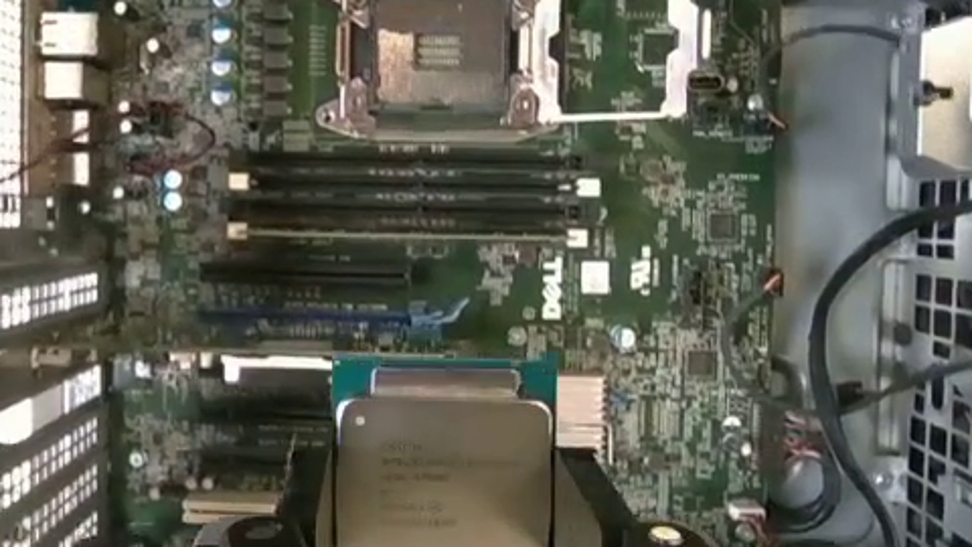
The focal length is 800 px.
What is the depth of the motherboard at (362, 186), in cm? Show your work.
Real span ≈ 28.8 cm
Edges: (101, 183), (775, 193)
Span in pixels = √((775 - 101)² + (193 - 183)²) = 674 px
Depth = focal length · real span / span in pixels = 800 · 28.8 / 674 = 34.2 cm
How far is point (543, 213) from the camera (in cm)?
33.6
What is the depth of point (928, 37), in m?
0.252
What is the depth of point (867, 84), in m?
0.347
